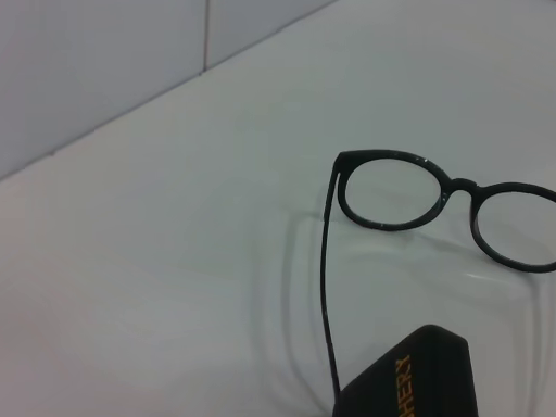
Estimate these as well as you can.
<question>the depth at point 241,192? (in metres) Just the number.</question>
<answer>0.392</answer>
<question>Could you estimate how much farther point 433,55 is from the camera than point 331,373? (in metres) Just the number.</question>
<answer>0.236</answer>
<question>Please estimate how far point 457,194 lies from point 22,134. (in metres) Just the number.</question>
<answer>0.256</answer>
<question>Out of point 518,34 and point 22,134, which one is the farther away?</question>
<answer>point 518,34</answer>
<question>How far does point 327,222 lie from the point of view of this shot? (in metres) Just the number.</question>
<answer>0.380</answer>
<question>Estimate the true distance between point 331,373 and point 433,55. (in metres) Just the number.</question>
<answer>0.326</answer>
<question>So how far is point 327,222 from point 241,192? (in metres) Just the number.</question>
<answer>0.054</answer>
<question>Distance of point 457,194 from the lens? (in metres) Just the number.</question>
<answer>0.410</answer>
